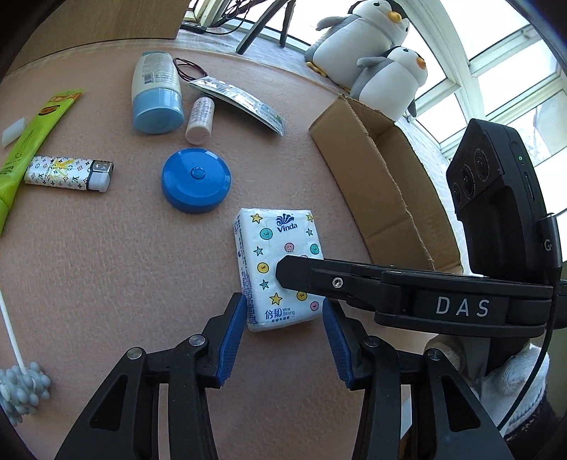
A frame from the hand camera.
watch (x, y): not in frame
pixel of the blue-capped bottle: column 156, row 96
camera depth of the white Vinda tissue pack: 131 millimetres
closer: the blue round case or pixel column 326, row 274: pixel column 326, row 274
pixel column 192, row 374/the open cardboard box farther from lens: the open cardboard box
